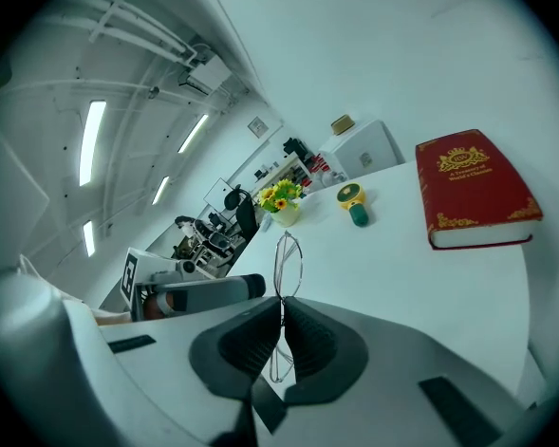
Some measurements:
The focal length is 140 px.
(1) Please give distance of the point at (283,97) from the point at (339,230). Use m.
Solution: 2.294
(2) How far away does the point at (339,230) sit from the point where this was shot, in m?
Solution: 0.359
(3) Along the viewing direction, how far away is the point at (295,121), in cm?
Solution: 234.4
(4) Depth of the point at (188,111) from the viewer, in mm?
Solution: 3044
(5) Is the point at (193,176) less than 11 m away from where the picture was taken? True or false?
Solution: True.
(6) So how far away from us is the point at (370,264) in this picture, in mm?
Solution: 233
